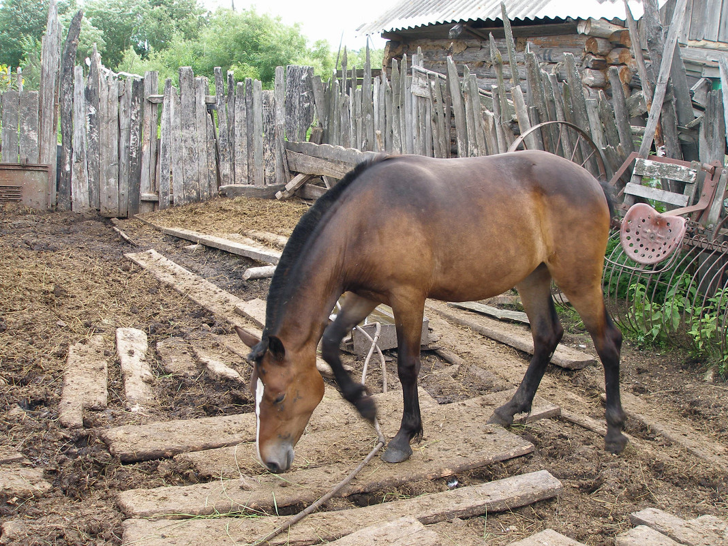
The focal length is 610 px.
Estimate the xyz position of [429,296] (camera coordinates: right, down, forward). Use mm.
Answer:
(381, 140, 3557)

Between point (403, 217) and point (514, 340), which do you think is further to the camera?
point (514, 340)

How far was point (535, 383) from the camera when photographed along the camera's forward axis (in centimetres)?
388

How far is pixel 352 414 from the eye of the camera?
3.78 m

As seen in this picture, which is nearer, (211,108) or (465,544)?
(465,544)

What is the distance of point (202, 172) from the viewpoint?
10062 mm

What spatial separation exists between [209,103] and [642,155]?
7.03 metres

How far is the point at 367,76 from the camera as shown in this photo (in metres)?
9.53

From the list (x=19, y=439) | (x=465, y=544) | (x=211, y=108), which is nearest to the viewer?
(x=465, y=544)

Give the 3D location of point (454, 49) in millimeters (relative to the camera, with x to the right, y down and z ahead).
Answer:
(1857, -4599, 12504)

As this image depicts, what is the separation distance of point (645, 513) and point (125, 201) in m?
9.05

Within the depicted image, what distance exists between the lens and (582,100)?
5888 millimetres

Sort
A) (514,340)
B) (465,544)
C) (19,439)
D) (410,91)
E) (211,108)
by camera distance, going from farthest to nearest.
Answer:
(211,108), (410,91), (514,340), (19,439), (465,544)

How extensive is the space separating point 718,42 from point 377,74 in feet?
21.1

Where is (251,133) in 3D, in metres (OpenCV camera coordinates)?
(-1.92, -2.36, 10.30)

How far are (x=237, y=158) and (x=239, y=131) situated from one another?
1.49 feet

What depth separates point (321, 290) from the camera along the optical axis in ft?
10.1

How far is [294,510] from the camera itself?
2.78 m

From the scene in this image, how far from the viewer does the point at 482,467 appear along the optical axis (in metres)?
3.26

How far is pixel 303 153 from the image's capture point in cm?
1020

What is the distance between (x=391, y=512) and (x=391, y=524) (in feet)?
0.69

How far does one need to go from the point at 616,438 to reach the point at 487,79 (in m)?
9.74

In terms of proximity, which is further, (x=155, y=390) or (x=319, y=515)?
(x=155, y=390)
